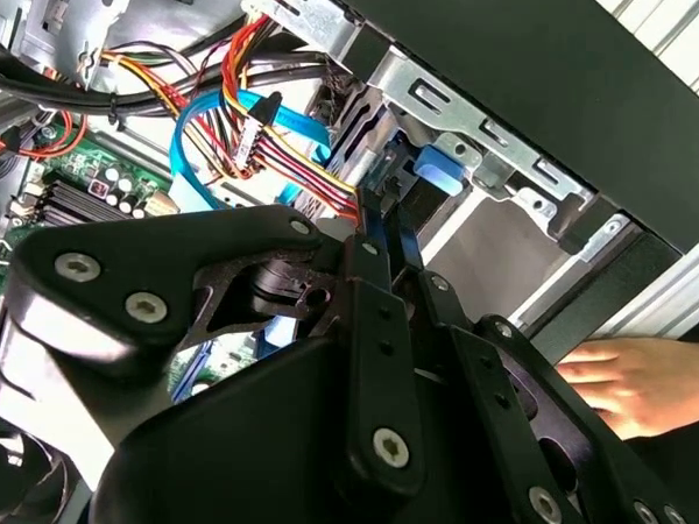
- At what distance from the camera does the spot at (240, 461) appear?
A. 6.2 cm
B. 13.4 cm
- A
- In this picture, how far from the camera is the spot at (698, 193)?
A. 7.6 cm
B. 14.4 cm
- B
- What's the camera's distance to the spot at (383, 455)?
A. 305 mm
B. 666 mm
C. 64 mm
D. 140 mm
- C
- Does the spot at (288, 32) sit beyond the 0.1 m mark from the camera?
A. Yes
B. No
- A
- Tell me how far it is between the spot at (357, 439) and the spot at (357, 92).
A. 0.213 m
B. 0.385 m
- A
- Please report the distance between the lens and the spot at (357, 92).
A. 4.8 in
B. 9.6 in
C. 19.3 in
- B
